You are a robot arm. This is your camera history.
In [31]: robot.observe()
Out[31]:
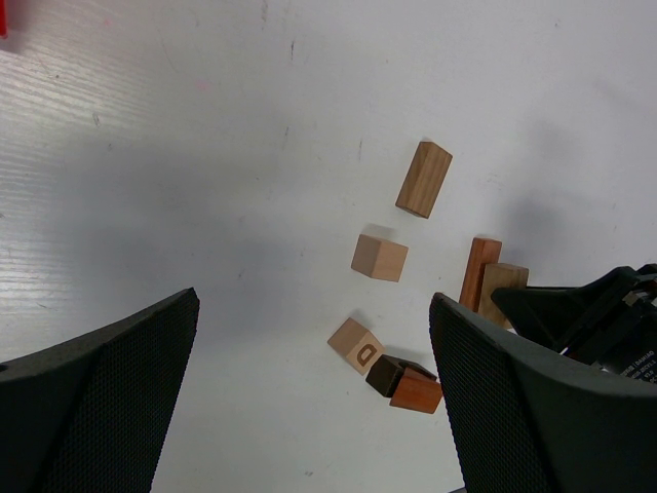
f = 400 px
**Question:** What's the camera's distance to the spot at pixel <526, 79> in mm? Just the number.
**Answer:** 395

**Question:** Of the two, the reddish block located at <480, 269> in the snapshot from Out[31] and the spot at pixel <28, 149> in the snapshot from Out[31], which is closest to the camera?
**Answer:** spot at pixel <28, 149> in the snapshot from Out[31]

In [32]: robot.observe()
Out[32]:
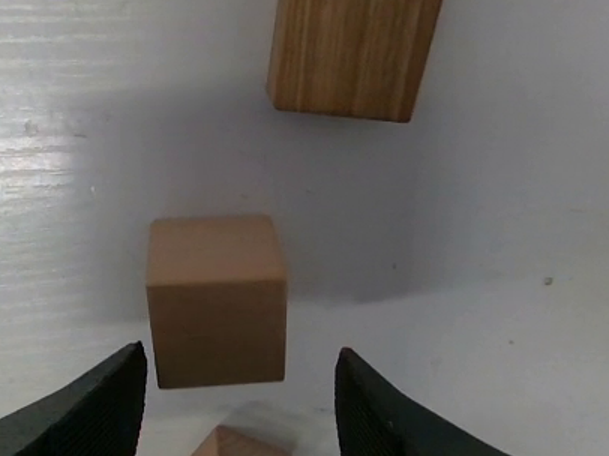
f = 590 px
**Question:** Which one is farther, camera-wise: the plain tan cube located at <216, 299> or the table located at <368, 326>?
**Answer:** table

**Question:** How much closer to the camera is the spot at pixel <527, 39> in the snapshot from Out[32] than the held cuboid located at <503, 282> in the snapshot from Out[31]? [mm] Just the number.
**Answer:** 247

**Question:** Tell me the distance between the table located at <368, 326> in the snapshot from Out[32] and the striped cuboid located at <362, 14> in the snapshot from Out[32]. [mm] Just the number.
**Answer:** 88

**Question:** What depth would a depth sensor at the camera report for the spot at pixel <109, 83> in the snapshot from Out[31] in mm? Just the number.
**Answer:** 221

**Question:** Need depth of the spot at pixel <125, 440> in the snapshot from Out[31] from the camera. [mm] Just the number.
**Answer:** 98

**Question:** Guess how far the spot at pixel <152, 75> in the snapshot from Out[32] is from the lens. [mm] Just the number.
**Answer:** 128

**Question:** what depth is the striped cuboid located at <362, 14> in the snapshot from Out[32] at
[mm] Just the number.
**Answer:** 116

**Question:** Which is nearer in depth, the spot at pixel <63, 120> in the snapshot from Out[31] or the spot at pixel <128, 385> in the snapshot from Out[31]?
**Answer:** spot at pixel <128, 385> in the snapshot from Out[31]

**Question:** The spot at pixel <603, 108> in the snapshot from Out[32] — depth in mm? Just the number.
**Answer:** 151

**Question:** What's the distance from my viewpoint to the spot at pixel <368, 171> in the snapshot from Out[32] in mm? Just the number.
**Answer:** 148

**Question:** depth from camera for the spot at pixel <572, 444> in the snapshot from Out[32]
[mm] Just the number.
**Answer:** 212

